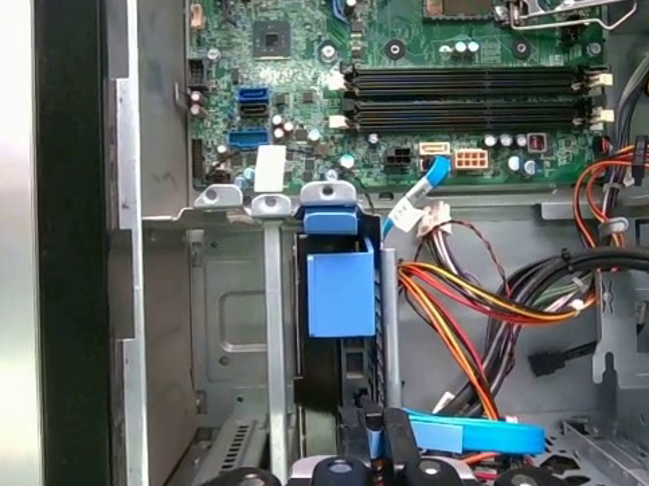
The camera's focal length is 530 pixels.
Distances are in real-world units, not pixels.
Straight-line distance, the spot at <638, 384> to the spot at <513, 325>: 7.2 centimeters.
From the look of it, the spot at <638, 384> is 26.7 centimeters from the camera.
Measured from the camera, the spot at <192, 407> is 30.8 centimeters away.
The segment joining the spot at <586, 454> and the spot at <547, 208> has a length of 13.8 centimeters.
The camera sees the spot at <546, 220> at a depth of 31.9 centimeters.
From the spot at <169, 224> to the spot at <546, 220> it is 23.2 centimeters.
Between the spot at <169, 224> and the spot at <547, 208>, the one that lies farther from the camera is the spot at <547, 208>.
